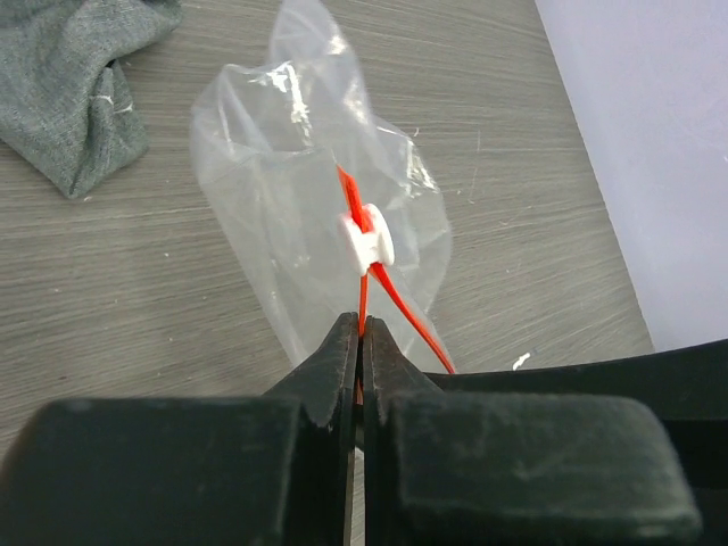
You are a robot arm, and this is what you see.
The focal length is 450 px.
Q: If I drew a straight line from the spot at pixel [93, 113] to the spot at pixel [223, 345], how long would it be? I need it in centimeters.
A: ~15.0cm.
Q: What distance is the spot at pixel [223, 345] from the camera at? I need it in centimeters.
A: ~28.3cm.
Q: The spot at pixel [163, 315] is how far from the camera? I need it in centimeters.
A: ~26.7cm.
